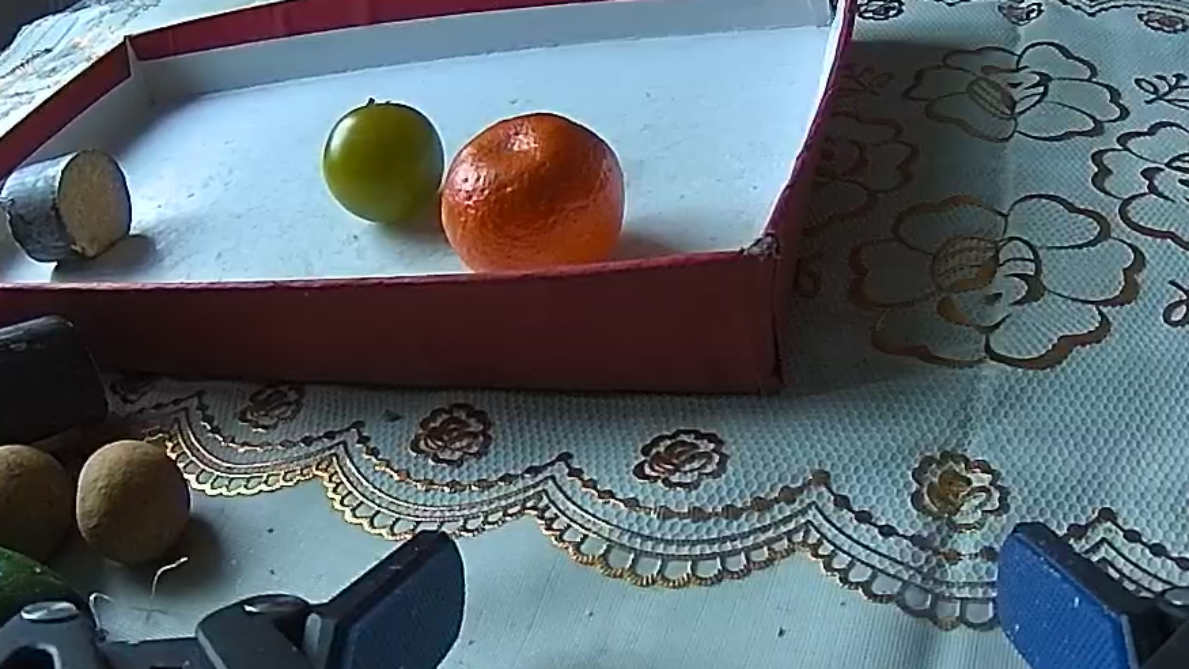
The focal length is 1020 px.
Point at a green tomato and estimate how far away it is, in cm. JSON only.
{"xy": [383, 161], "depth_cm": 26.8}
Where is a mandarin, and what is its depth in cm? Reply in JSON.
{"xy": [534, 186], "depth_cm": 22.7}
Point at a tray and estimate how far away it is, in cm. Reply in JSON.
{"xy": [700, 57], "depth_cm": 33.9}
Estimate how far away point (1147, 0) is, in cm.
35.1
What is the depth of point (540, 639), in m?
0.165
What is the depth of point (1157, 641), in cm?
9.4
